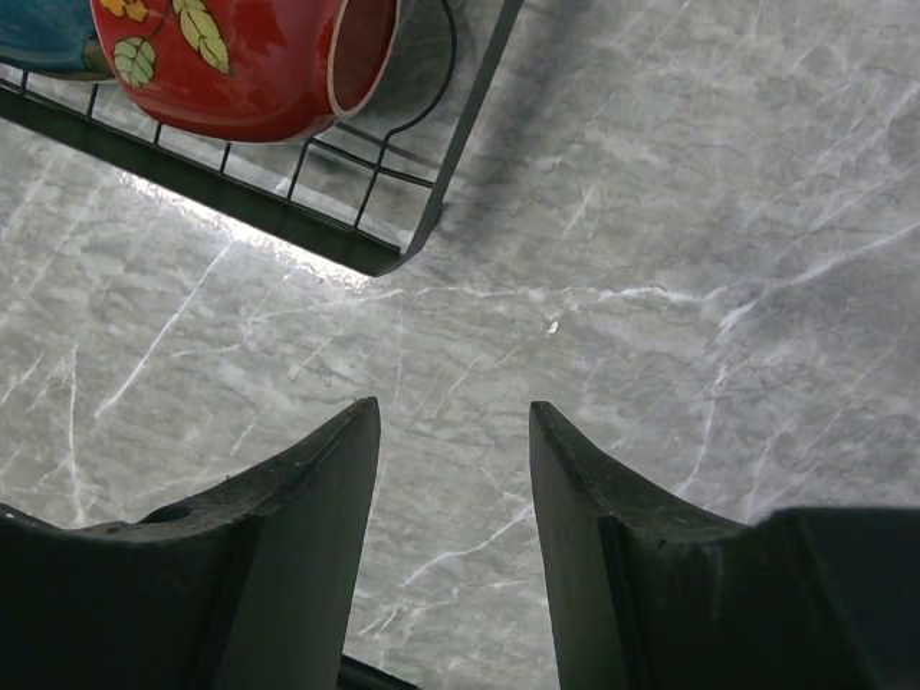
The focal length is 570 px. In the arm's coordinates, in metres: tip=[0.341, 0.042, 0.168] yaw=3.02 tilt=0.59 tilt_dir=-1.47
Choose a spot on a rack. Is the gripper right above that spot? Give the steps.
Rack: at (327, 193)
Spot straight below the gripper: (507, 289)
Gap right in the picture: about -0.095 m
Gap up in the picture: about 0.049 m
Picture right, in the arm's axes = (cos(yaw), sin(yaw)) = (cos(3.02), sin(3.02)) = (-0.993, 0.121)
Picture up, in the arm's axes = (-sin(yaw), cos(yaw)) = (-0.121, -0.993)
Move = gap right * picture right + gap up * picture up = -0.095 * (-0.993, 0.121) + 0.049 * (-0.121, -0.993) = (0.088, -0.060) m
Target = tip + move = (0.341, 0.042) + (0.088, -0.060) = (0.429, -0.018) m
Distance to move = sqrt(0.088^2 + (-0.060)^2) = 0.107 m
Lined up (within 0.02 m)? 0.107 >= 0.02, so no
